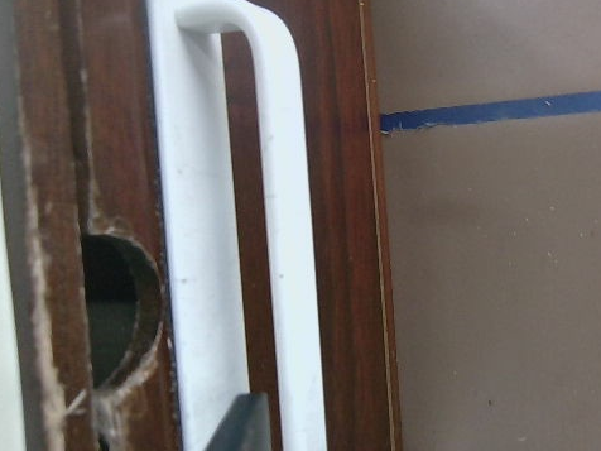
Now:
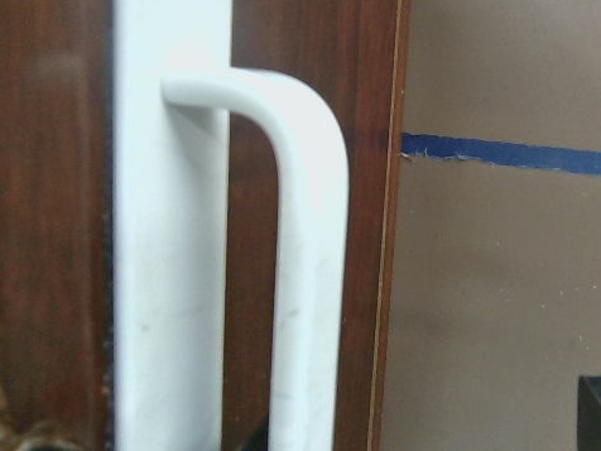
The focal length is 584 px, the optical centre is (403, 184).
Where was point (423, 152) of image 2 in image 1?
[398, 127]
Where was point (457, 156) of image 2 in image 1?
[426, 124]
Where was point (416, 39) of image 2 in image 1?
[378, 39]
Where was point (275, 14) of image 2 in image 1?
[263, 1]
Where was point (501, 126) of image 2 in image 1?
[456, 94]
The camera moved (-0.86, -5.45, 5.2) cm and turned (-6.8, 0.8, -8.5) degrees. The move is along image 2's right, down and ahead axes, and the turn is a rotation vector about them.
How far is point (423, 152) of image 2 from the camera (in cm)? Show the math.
Match in image 1: (398, 127)
Lens distortion: small
Without the rotation = (398, 127) rotated by (6.8, -0.8, 8.5) degrees = (404, 55)
Disparity in y = 55 - 152 = -97 px
Pixels from centre = 55 - 184 = -129 px
Depth = (focal length × move down - pixels from centre × move ahead) / disparity = (584 × (-5.45) - (-129) × 5.2) / (-97) = (-3182.8 - (-670.8)) / (-97) = -2512 / (-97) = 25.9 cm
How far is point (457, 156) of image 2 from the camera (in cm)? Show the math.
Match in image 1: (426, 124)
Lens distortion: small
Without the rotation = (426, 124) rotated by (6.8, -0.8, 8.5) degrees = (432, 57)
Disparity in y = 57 - 156 = -99 px
Pixels from centre = 57 - 184 = -127 px
Depth = (focal length × move down - pixels from centre × move ahead) / disparity = (584 × (-5.45) - (-127) × 5.2) / (-99) = (-3182.8 - (-660.4)) / (-99) = -2522.4 / (-99) = 25.5 cm
